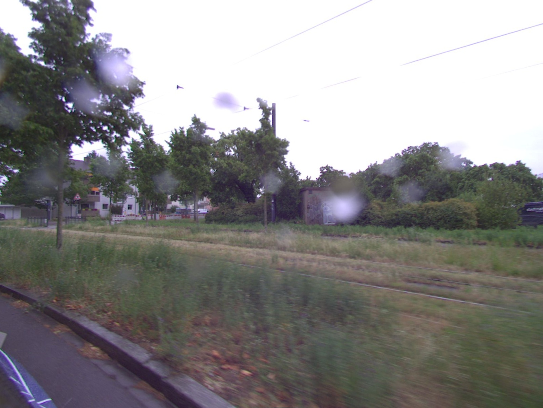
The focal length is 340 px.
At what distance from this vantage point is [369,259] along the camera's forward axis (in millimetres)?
10785

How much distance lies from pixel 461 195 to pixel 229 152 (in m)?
23.7

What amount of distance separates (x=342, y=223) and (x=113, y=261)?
20.1m

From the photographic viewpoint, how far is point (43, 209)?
59.5 meters

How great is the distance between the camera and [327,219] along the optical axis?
98.3 ft

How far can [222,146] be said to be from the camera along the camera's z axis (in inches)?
1437

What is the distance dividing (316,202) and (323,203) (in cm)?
62

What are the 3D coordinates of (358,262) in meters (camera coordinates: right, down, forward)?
(2.67, 1.73, 10.28)

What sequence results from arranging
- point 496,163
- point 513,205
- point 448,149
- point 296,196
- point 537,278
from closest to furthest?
point 537,278 → point 513,205 → point 296,196 → point 496,163 → point 448,149

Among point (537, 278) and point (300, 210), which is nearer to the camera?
point (537, 278)

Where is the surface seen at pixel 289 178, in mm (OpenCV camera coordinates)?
(1662, -2162, 29928)

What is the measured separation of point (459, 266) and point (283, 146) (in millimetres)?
11195

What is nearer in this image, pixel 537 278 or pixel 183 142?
pixel 537 278

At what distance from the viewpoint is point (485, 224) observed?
22412 millimetres

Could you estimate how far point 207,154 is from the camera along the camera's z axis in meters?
21.5

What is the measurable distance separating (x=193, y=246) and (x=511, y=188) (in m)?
20.1

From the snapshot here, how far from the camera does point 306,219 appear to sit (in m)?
29.6

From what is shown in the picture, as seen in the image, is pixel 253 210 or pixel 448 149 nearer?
pixel 253 210

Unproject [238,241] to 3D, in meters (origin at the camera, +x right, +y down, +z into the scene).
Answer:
(-1.56, 1.74, 16.19)

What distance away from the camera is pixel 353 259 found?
11.2 m

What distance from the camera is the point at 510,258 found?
9499 millimetres

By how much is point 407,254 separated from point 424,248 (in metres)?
1.00

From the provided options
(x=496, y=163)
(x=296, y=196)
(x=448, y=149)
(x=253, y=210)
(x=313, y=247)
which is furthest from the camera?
(x=448, y=149)
